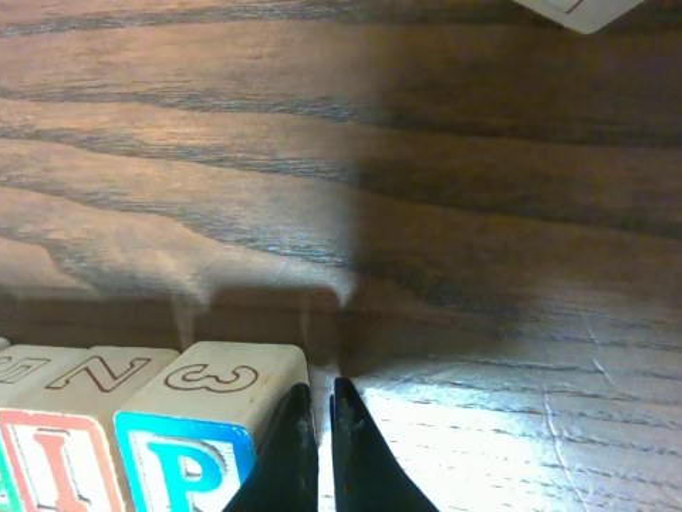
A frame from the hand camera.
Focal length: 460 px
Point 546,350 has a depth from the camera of 0.093 m.
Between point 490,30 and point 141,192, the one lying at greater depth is point 141,192.
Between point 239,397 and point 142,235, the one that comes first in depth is point 239,397.
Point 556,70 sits 0.079 m from the camera.
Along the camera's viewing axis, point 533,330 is 0.092 m out.
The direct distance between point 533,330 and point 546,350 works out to 0.005 m.
